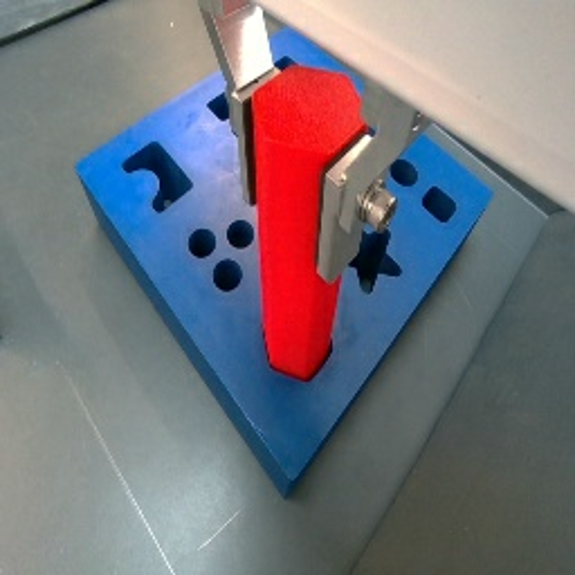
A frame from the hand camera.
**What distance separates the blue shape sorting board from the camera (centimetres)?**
29.1 cm

